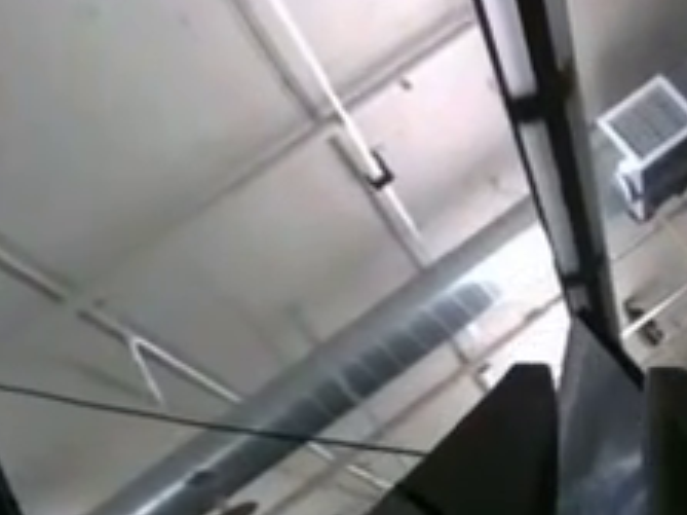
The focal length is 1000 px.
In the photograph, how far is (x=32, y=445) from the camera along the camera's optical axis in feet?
13.009

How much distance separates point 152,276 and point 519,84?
5.660 ft

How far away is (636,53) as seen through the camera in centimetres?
402.6

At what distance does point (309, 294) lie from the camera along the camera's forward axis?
13.550ft

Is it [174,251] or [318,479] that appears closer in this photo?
[174,251]

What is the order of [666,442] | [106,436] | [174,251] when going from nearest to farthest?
[666,442] → [174,251] → [106,436]

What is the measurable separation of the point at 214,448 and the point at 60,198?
156.3 cm

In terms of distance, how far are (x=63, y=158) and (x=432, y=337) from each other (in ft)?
6.444

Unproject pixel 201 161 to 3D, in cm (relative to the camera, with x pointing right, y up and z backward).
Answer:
(-44.0, 30.7, -333.2)

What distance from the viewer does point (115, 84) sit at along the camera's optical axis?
2.960 m

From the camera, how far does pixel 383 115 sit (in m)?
3.568

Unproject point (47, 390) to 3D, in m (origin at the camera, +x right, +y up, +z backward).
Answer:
(-1.034, -0.472, -3.806)

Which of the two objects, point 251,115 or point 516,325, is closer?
point 251,115

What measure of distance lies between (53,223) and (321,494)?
2589mm

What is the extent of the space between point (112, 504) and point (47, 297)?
1314mm

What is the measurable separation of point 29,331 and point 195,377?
79.7 centimetres

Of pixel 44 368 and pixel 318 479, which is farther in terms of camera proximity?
pixel 318 479

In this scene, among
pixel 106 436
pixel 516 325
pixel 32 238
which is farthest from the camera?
pixel 516 325

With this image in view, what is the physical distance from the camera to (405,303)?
4391 millimetres

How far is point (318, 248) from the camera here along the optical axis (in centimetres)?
396.2

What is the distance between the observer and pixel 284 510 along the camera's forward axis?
16.850 feet

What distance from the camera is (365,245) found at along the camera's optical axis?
4092 millimetres

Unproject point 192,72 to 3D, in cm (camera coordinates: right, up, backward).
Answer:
(-42.9, 54.2, -303.8)
